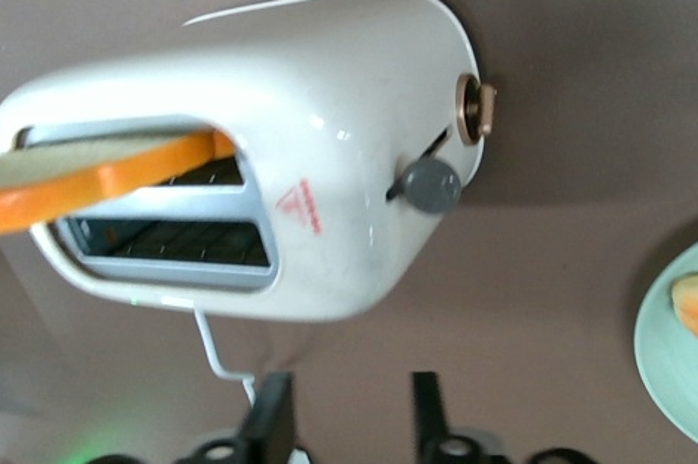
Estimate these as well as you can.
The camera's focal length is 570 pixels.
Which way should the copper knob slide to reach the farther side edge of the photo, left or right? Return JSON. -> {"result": "left"}
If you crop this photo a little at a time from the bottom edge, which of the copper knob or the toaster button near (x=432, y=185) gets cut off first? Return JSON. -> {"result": "the toaster button"}
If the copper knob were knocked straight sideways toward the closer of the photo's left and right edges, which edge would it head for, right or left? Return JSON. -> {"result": "right"}
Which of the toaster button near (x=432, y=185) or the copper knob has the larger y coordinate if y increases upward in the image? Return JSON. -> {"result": "the copper knob"}
